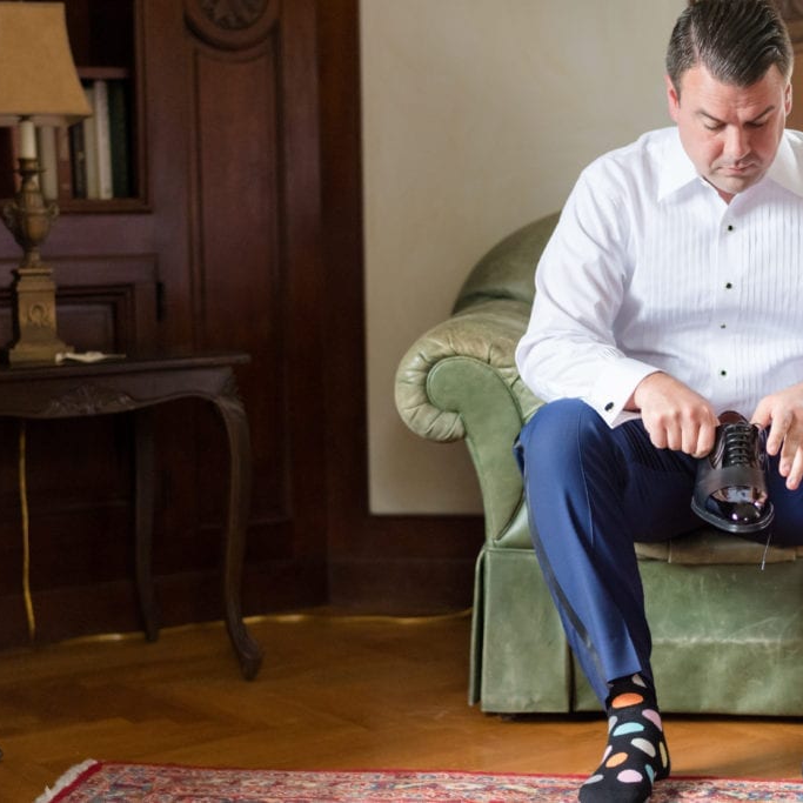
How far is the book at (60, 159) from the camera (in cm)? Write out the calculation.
Endpoints: (58, 127), (59, 200)
True size: about 14.4 cm
Apparent size = sqrt((59 - 58)^2 + (200 - 127)^2) = 73 px
Focal length: about 1550 px
Distance from the camera = focal length * true size / apparent size = 1550 * 14.4 / 73 = 305.8 cm
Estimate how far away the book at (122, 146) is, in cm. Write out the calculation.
Endpoints: (118, 81), (125, 198)
True size: about 23.6 cm
Apparent size = sqrt((125 - 118)^2 + (198 - 81)^2) = 117 px
Distance from the camera = focal length * true size / apparent size = 1550 * 23.6 / 117 = 312.6 cm
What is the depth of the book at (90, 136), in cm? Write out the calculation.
Endpoints: (88, 88), (92, 199)
True size: about 22.1 cm
Apparent size = sqrt((92 - 88)^2 + (199 - 88)^2) = 111 px
Distance from the camera = focal length * true size / apparent size = 1550 * 22.1 / 111 = 308.6 cm
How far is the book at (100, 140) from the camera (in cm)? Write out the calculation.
Endpoints: (99, 80), (104, 200)
True size: about 24.0 cm
Apparent size = sqrt((104 - 99)^2 + (200 - 80)^2) = 120 px
Distance from the camera = focal length * true size / apparent size = 1550 * 24.0 / 120 = 310.0 cm
